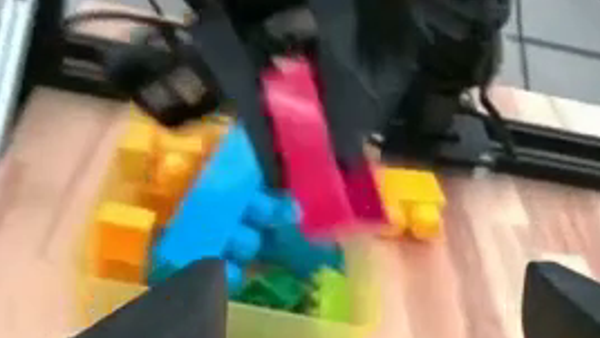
The camera sees the spot at pixel <401, 30> at a depth of 29 cm.
Going straight from the spot at pixel <27, 195> to the spot at pixel <319, 191> covers 36 cm.
From the lens, the brick at <310, 144> is about 25 cm away.
From the lens, the spot at pixel <357, 10> is about 26 cm away.
Comparing the spot at pixel <166, 79> with the spot at pixel <341, 59>, the object at greater depth is the spot at pixel <166, 79>.
The spot at pixel <27, 195> appears at a camera distance of 54 cm.
The spot at pixel <319, 191> and the spot at pixel <66, 245> differ in depth, and the closer of them is the spot at pixel <319, 191>.
